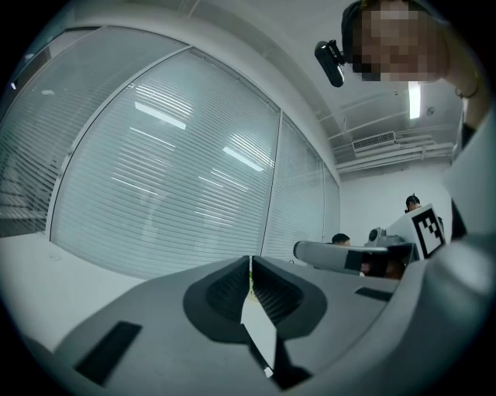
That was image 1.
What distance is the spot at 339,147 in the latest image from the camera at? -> 2.127 meters
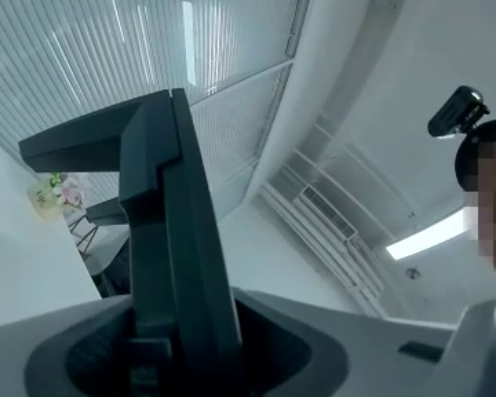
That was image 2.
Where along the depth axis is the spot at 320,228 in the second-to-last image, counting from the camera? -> 1.278 meters
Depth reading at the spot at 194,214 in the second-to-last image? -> 0.501 meters
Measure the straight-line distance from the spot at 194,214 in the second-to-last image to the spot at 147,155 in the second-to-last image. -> 0.332 meters
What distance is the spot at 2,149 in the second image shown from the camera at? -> 0.315 meters
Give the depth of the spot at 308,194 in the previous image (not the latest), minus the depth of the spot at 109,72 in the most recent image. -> 0.679 meters
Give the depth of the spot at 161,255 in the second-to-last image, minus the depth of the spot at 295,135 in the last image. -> -2.124 meters
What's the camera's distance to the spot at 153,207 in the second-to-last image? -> 0.395 meters
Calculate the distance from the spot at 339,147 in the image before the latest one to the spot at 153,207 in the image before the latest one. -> 3.227 meters
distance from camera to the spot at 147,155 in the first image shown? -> 0.382 meters
